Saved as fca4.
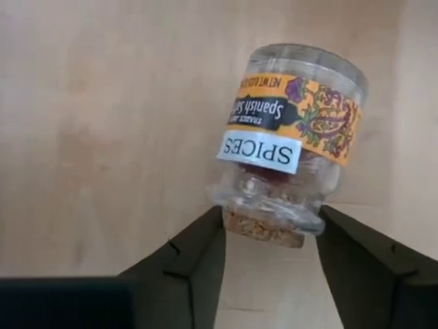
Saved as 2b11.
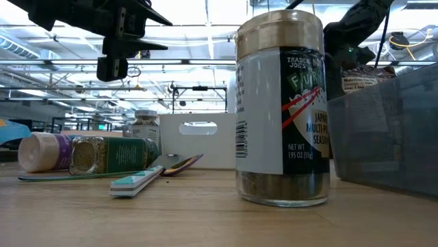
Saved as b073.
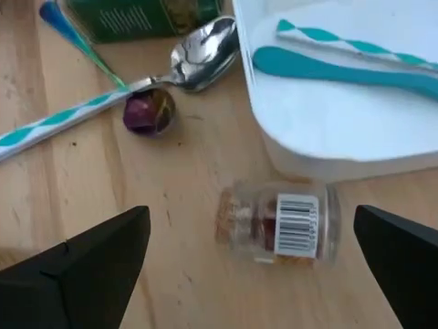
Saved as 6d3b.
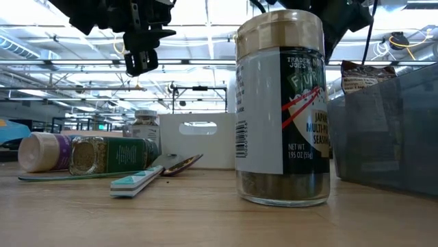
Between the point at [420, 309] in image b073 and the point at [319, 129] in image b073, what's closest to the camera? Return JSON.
{"result": "point at [420, 309] in image b073"}
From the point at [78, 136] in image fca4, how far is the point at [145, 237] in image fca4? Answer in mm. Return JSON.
{"result_mm": 51}
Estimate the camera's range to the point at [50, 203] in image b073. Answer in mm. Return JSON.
{"result_mm": 194}
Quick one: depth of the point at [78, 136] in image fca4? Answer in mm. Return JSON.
{"result_mm": 128}
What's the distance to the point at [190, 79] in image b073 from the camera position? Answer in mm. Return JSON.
{"result_mm": 190}
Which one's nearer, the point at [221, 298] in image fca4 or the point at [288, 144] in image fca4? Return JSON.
{"result": "point at [288, 144] in image fca4"}
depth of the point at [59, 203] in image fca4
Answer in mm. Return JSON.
{"result_mm": 127}
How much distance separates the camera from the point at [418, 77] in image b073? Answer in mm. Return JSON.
{"result_mm": 165}
